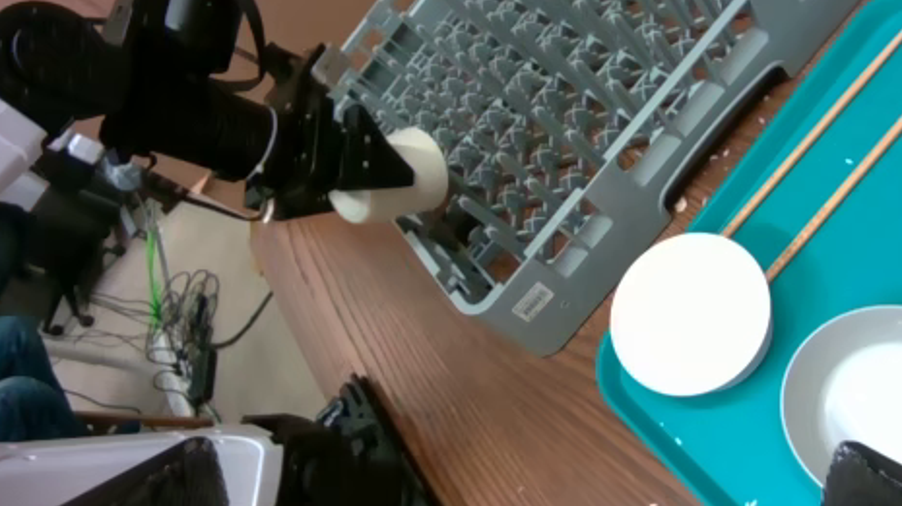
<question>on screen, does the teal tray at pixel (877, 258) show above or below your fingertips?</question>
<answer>above</answer>
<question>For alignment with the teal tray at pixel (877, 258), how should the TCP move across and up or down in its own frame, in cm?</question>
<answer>right by 24.5 centimeters, then down by 11.8 centimeters</answer>
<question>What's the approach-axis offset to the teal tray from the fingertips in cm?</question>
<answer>roughly 31.9 centimeters</answer>
